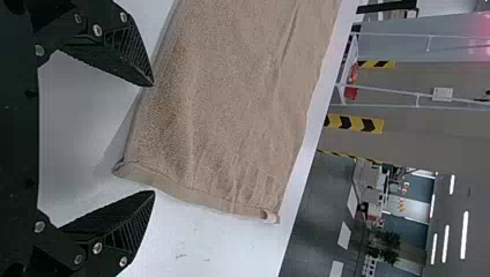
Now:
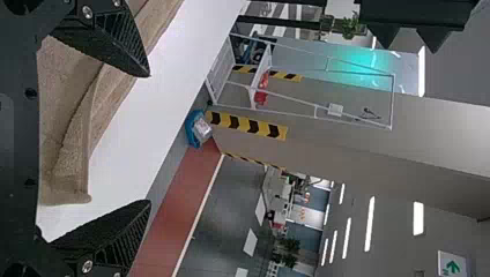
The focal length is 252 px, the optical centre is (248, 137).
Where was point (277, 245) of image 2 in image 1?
[373, 238]
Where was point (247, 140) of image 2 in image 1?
[339, 136]
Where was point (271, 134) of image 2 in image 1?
[365, 128]
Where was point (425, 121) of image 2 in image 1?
out of view
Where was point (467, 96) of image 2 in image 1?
out of view
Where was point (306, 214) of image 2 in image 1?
[406, 205]
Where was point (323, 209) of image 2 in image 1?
[427, 200]
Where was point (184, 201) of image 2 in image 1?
hidden
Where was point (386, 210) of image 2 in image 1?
out of view
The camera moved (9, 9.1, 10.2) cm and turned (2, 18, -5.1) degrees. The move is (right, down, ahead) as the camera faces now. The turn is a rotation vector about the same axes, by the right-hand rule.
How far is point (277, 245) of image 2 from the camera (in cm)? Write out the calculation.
In image 1: (373, 238)
Lens distortion: small
Corrected for the turn = (373, 238) rotated by (-2, -18, 5.1) degrees = (278, 245)
Shift in x = 278 - 277 = 1 px, too small to triangulate
Depth by eye: about 1306.9 cm
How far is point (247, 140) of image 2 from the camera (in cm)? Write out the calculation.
In image 1: (339, 136)
Lens distortion: small
Corrected for the turn = (339, 136) rotated by (-2, -18, 5.1) degrees = (256, 149)
Shift in x = 256 - 247 = 9 px, too small to triangulate
Depth by eye: about 249.8 cm
